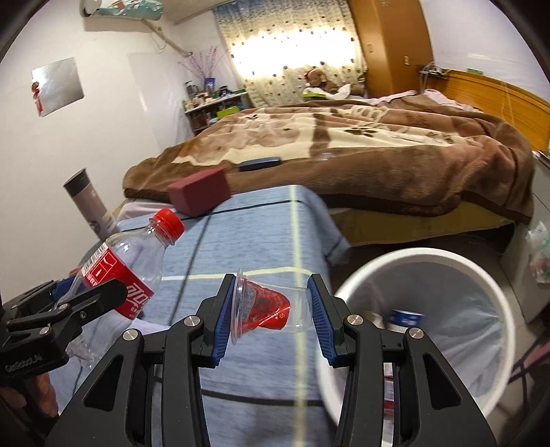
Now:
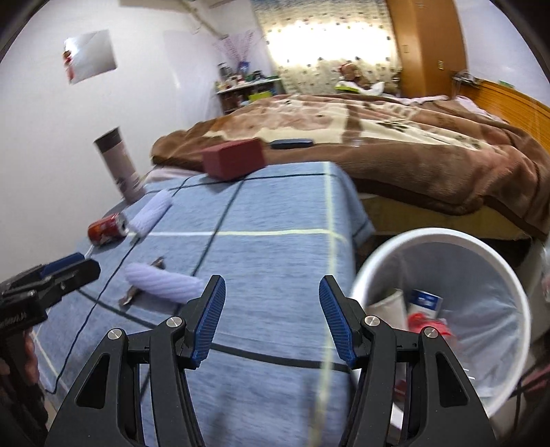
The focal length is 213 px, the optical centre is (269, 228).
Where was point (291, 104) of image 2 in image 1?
[258, 118]
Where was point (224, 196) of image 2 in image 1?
[193, 234]
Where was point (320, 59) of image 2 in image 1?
[285, 68]
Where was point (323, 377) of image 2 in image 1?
[298, 414]
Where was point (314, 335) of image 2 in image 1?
[286, 376]
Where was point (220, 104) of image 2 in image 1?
[189, 123]
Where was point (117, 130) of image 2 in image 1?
[85, 171]
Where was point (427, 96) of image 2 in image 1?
[395, 93]
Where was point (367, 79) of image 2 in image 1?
[333, 83]
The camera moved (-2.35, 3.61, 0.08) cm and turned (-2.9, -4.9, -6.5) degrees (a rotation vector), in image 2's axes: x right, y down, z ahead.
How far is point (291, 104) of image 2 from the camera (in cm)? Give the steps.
Same point in image 1: (258, 118)
Lens distortion: too large to triangulate
Estimated depth ≈ 131.9 cm
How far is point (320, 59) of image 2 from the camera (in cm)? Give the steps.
Same point in image 1: (285, 68)
Lens distortion: too large to triangulate
Estimated depth ≈ 183.9 cm
